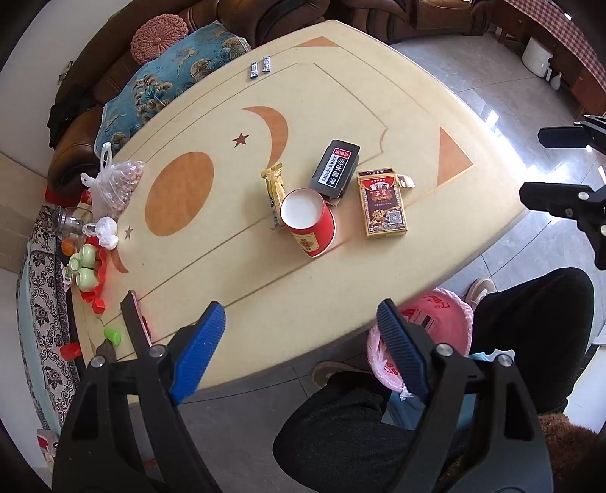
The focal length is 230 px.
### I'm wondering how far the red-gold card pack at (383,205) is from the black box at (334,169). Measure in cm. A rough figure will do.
9 cm.

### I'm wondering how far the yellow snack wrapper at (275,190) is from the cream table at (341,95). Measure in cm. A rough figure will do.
26 cm.

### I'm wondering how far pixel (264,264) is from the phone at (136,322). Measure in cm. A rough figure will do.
32 cm.

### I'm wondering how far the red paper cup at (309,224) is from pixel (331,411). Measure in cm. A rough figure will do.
35 cm.

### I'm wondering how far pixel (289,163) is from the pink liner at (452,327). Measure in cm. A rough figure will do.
55 cm.

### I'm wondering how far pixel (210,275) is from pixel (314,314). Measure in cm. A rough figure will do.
19 cm.

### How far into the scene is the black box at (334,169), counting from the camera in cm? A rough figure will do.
33 cm.

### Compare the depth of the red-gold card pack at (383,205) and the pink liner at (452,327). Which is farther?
The pink liner.

